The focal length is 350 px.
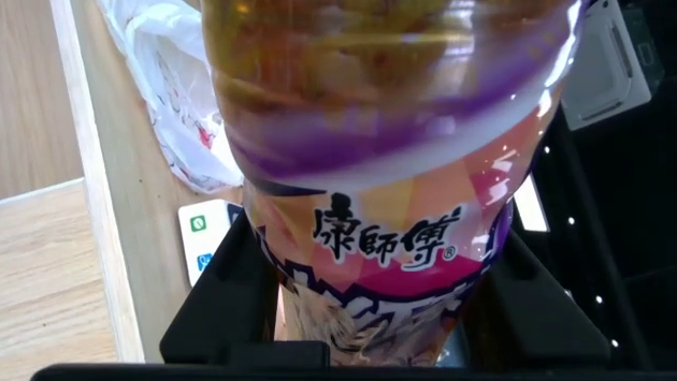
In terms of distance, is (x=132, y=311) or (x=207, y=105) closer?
(x=132, y=311)

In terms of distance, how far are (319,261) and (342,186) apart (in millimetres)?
19

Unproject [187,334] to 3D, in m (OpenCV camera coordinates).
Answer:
(-0.030, 0.028, 0.070)

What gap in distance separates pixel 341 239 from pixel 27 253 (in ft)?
1.186

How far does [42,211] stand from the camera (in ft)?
1.013

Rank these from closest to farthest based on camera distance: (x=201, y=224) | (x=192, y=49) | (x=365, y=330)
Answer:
(x=365, y=330) < (x=201, y=224) < (x=192, y=49)

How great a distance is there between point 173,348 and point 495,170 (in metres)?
0.068

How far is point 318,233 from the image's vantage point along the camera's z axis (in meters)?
0.068

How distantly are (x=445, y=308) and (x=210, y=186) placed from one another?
17.92 inches

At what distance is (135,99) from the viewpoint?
15.46 inches

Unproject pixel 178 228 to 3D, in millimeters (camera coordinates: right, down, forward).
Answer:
(-183, 44, 407)

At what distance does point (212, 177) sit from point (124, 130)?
0.146m

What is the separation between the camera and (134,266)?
0.313 meters

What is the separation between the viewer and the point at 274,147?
63 mm

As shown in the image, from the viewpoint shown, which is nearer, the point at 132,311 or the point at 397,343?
the point at 397,343

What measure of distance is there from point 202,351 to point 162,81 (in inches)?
19.63

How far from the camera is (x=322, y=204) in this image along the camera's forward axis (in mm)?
65

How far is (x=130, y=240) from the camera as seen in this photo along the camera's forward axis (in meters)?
0.316

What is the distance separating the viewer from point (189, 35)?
52.7 centimetres

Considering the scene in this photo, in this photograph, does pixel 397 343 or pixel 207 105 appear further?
pixel 207 105

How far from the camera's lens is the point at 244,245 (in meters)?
0.092

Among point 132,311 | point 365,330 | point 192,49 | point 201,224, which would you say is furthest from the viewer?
point 192,49

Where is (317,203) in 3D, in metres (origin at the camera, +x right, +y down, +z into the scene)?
(-0.004, 0.002, 0.065)
